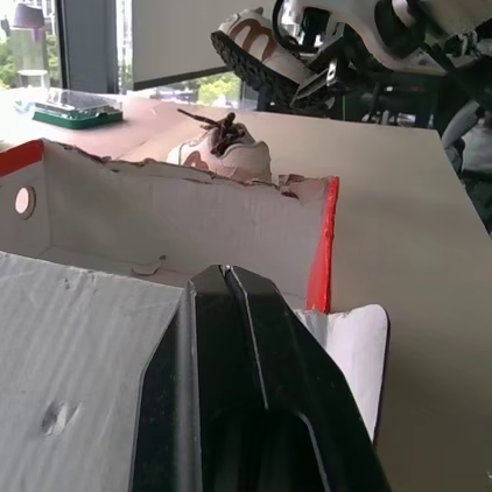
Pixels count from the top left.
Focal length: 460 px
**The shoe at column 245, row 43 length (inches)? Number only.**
3.2

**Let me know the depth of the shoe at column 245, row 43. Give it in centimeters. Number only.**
35.1

